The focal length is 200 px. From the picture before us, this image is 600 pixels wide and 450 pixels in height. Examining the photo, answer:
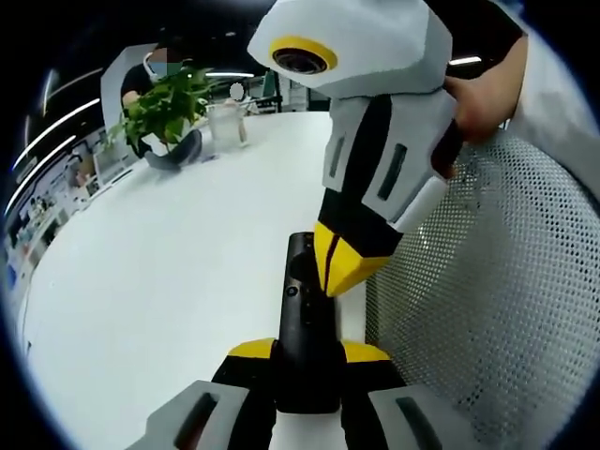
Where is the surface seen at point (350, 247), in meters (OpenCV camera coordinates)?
(0.020, 0.003, 0.098)

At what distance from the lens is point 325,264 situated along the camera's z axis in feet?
0.389

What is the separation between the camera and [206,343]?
12.0 centimetres

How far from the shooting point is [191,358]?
0.358 feet

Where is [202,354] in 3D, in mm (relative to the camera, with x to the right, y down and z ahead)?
(-79, 84, 113)

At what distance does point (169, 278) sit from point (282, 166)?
27.8 cm

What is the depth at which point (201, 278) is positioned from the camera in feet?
0.545

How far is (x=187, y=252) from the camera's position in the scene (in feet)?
0.632

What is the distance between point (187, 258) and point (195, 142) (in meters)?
0.420

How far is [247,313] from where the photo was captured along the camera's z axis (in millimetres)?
141

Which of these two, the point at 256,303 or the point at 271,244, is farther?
the point at 271,244

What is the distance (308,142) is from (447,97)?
494 mm

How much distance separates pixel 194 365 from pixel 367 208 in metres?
0.154

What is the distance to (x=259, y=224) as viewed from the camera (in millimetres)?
224

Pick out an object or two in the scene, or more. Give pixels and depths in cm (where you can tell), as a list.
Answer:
- small round button (292,291): 13.8 cm
- black remote (302,324): 10.7 cm
- white table (160,254): 19.1 cm
- potted plant (164,105)
- glass jar (226,122)

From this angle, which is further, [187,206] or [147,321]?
[187,206]

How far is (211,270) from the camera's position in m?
0.174

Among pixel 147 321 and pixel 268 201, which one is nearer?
pixel 147 321
